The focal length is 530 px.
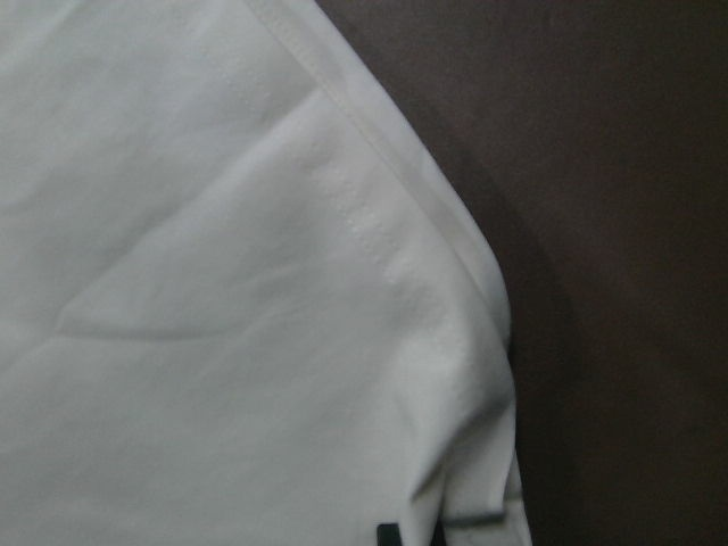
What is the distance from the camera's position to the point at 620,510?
14.7 centimetres

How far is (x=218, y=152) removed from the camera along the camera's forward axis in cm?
16.1

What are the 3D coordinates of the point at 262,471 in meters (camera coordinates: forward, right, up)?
(0.155, -0.030, -0.059)

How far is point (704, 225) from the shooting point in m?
0.15

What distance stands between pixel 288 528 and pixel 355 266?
0.08 metres

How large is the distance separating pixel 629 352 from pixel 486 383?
0.04m

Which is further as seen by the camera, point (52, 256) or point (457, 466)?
point (52, 256)

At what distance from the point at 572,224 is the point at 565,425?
0.189 feet

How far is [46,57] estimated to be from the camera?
16.7 centimetres

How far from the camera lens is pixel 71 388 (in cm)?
16.2

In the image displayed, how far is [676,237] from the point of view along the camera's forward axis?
150 mm

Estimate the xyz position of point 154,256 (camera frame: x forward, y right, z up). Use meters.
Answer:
(0.162, -0.065, 0.005)

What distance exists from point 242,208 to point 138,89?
0.05m

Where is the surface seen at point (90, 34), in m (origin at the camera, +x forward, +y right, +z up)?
(0.165, -0.087, 0.075)

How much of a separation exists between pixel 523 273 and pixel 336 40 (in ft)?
0.29

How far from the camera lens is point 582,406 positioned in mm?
149

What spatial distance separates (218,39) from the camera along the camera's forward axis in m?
0.16

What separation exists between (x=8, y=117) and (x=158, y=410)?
106mm

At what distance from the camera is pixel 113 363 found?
0.16 m
